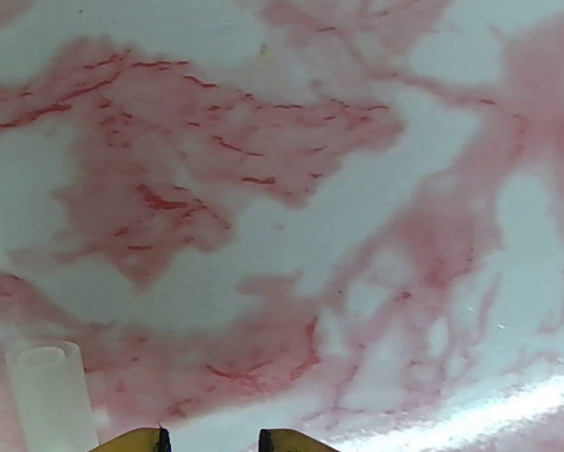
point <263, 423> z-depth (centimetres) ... 12.4
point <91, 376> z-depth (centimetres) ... 11.8
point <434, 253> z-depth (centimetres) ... 12.0
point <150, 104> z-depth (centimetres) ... 10.8
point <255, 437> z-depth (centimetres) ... 12.5
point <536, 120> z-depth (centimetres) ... 11.7
